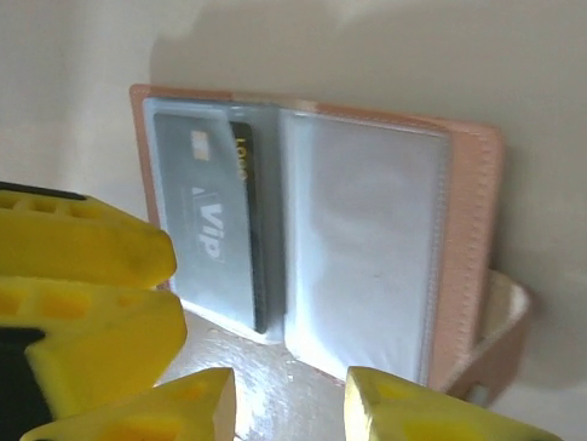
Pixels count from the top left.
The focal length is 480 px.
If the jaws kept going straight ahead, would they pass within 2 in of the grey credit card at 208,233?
yep
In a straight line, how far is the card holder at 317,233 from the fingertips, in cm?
7.4
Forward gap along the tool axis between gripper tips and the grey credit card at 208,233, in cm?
9.7
